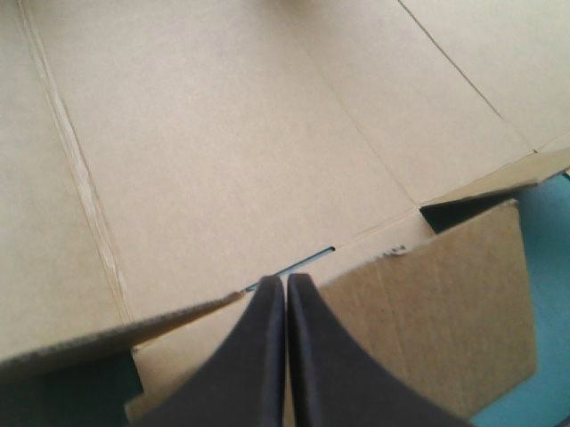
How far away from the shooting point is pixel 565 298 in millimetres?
250

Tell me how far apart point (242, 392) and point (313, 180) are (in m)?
0.211

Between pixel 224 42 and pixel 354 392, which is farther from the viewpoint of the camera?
pixel 224 42

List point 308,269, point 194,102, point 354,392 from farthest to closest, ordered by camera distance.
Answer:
1. point 194,102
2. point 308,269
3. point 354,392

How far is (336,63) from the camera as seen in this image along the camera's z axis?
32.1cm

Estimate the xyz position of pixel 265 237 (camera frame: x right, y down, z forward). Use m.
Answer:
(-0.009, 0.027, 0.253)

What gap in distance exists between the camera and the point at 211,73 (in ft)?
1.007

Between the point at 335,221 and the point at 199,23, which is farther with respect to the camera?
the point at 199,23

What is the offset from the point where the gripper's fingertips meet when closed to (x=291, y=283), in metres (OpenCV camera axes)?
(0.001, -0.009, -0.011)

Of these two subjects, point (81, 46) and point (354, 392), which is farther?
point (81, 46)

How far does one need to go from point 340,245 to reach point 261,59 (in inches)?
5.89

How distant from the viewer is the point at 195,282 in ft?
0.780

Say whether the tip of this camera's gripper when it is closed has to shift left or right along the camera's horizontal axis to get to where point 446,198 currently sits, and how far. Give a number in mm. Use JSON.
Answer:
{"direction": "right", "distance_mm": 96}

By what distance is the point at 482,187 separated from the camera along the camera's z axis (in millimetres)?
256

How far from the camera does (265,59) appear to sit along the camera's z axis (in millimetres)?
317

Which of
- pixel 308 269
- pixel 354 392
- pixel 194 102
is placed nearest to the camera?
pixel 354 392

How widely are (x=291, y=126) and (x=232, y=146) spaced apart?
42 millimetres

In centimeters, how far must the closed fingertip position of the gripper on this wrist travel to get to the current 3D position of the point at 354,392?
5.5

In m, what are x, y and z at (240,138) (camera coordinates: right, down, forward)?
(-0.027, -0.034, 0.283)

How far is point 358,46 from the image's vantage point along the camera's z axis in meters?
0.331

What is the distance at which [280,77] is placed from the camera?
0.310 meters

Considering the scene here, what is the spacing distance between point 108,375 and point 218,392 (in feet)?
0.570

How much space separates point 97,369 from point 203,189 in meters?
0.109

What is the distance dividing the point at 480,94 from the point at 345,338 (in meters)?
0.285

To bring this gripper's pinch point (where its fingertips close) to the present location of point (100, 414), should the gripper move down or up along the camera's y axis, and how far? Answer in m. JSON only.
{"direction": "down", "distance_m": 0.072}

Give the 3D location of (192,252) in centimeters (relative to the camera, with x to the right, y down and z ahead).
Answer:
(-4.9, 3.4, 24.6)

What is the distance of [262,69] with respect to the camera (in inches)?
12.29
